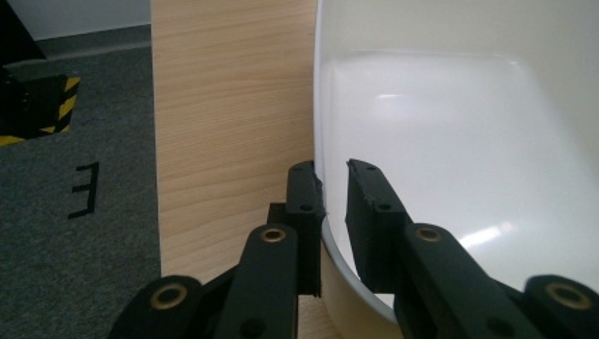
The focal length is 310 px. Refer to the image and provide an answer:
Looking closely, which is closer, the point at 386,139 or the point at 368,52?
the point at 386,139

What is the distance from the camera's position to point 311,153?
22.6cm

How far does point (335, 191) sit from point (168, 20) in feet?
0.938

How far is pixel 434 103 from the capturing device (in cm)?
26.1

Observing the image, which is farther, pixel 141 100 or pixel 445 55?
pixel 141 100

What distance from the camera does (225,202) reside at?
200mm

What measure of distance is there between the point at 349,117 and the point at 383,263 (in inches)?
7.35

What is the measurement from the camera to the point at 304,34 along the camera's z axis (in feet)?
1.063

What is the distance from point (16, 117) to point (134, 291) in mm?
859

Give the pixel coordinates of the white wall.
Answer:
(89, 13)

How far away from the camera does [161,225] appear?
190 mm

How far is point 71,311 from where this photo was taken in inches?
28.55

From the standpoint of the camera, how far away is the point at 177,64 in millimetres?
294

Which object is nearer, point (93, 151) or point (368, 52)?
point (368, 52)

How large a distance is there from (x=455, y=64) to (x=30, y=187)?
118.3 centimetres

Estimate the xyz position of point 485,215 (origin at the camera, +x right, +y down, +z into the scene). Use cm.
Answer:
(12.0, 3.0, 19.8)

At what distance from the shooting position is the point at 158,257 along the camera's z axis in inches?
31.54

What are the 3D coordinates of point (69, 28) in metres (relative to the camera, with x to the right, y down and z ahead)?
(-0.976, -0.595, 1.287)
